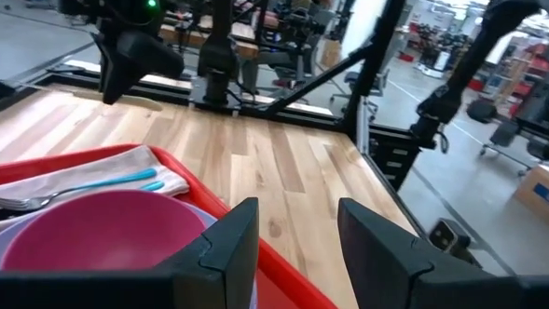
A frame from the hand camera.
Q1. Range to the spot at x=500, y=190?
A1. That's 294.8cm.

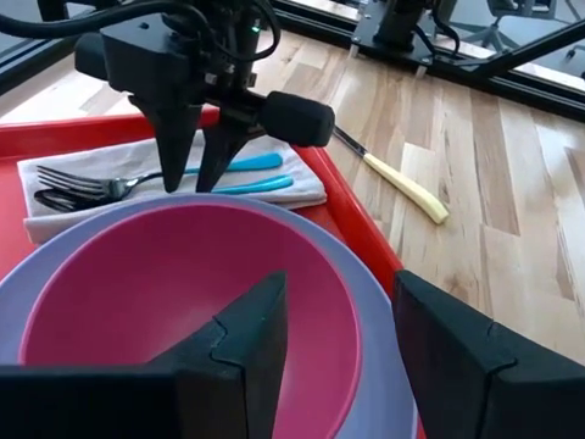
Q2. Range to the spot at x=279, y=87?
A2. That's 51.6cm.

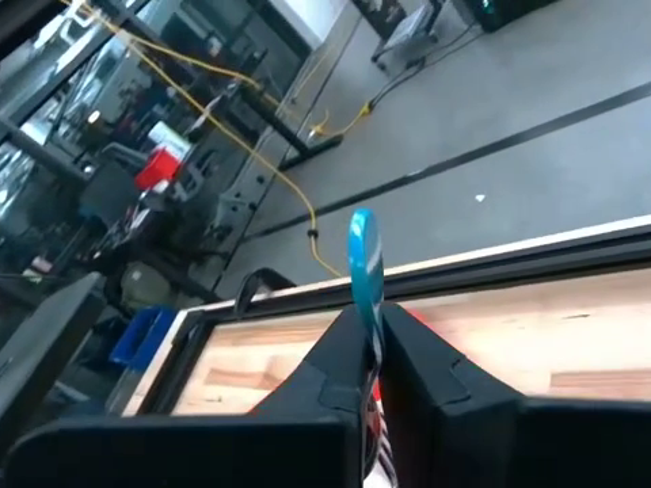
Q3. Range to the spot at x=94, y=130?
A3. That's 330.3cm.

